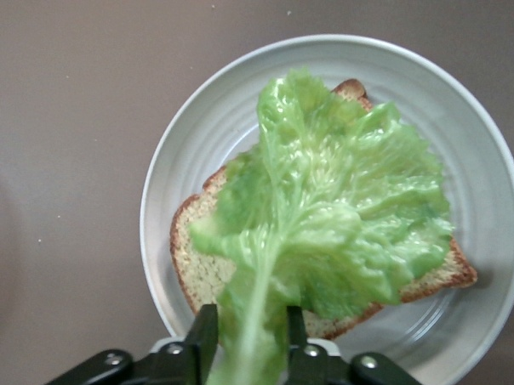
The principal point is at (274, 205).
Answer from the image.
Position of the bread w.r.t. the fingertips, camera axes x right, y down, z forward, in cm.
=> (-3.0, -2.0, 2.5)
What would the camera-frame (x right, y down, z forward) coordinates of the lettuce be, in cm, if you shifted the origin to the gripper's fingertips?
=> (3.5, -5.5, -2.1)
